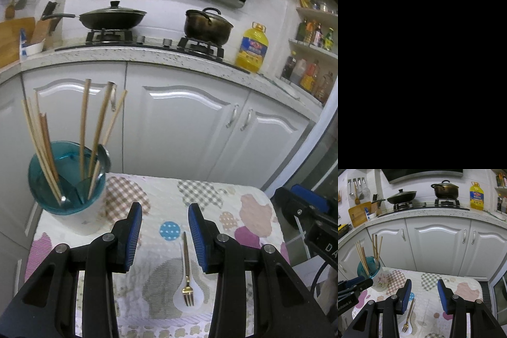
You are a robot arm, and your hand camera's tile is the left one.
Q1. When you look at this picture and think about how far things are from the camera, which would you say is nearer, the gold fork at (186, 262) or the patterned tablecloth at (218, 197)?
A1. The gold fork.

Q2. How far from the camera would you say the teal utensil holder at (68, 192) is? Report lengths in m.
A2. 0.219 m.

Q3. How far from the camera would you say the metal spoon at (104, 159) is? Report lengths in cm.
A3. 20.2 cm.

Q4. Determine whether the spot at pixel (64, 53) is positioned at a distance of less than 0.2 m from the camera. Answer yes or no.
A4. No.

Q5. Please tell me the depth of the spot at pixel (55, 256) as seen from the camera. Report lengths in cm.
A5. 5.6 cm.

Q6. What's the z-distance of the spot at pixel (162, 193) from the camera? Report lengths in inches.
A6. 14.1 in.

